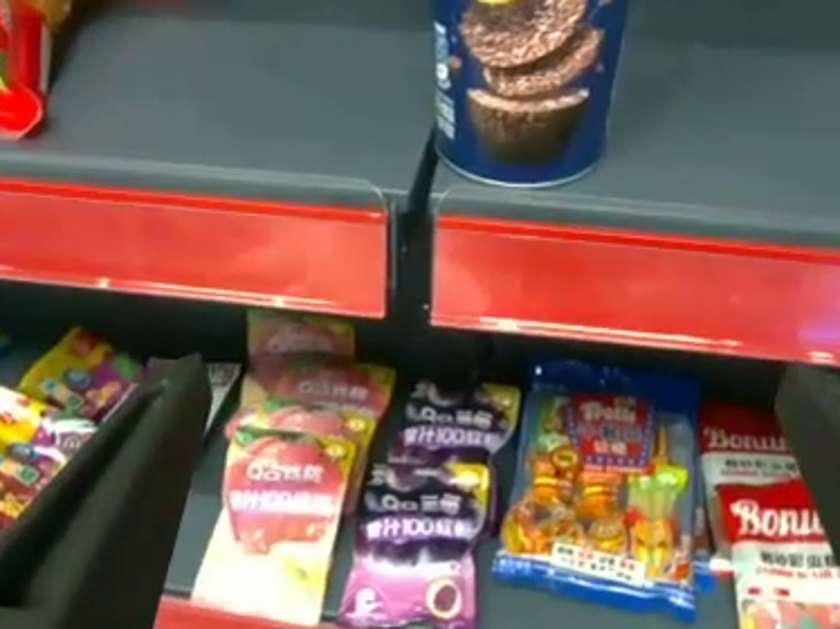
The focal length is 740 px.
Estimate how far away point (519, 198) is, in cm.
26.7
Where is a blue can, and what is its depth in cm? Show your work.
Position in the image: (528, 84)
Edges: (436, 94), (612, 94)
Size in the image = 612 − 436 = 176 px
True size ≈ 6.1 cm
Distance = focal length × true size ÷ size in the image = 740 × 6.1 ÷ 176 = 25.6 cm
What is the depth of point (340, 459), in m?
0.650
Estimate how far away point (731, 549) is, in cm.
61.3
